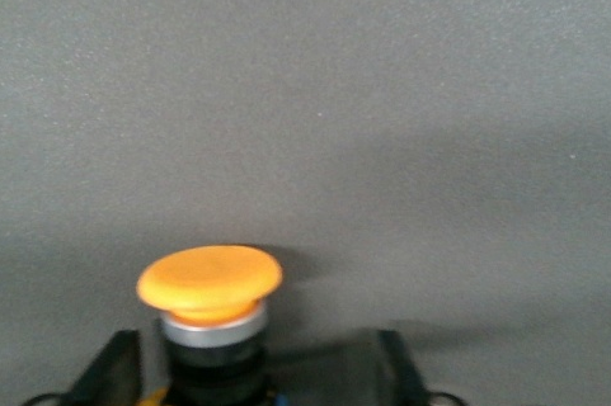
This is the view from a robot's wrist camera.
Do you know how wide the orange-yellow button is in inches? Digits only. 1.5
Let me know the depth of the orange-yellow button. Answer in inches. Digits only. 5.1
